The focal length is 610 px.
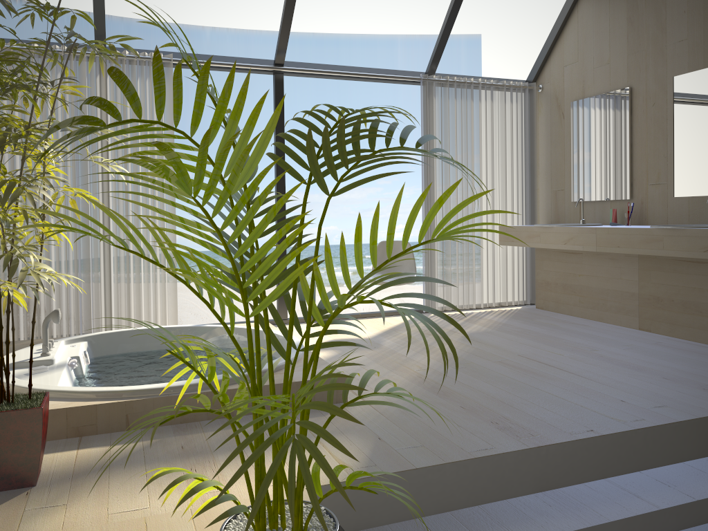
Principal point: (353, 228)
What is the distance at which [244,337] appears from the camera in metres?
3.99

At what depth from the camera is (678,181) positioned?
4369 millimetres

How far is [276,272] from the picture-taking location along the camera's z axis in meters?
1.13

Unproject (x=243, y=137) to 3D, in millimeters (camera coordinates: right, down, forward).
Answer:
(-196, -161, 1087)

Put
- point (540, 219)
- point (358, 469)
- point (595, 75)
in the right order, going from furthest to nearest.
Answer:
point (540, 219) > point (595, 75) > point (358, 469)

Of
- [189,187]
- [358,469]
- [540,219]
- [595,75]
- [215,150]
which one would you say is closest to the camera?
[189,187]

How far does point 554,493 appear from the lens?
2286 millimetres

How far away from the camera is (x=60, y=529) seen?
68.0 inches

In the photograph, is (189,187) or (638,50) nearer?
(189,187)

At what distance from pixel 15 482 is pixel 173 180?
1625 millimetres

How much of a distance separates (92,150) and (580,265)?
393 cm

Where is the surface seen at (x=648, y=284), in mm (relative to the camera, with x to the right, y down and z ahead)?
(2147, 407, 4467)

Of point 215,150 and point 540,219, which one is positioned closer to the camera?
point 540,219

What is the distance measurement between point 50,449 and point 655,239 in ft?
11.6

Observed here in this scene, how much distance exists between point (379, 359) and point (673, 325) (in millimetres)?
2147

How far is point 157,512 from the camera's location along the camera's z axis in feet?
5.98

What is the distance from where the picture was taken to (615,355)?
3.75 metres

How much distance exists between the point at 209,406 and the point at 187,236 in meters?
0.34

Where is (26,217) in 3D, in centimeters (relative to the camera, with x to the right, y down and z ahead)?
(-103, -4, 193)

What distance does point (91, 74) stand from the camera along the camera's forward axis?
4375 mm

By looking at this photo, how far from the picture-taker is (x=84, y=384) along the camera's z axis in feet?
10.5

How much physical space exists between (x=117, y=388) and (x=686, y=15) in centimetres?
431

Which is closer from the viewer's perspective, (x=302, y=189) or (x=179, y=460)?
(x=179, y=460)
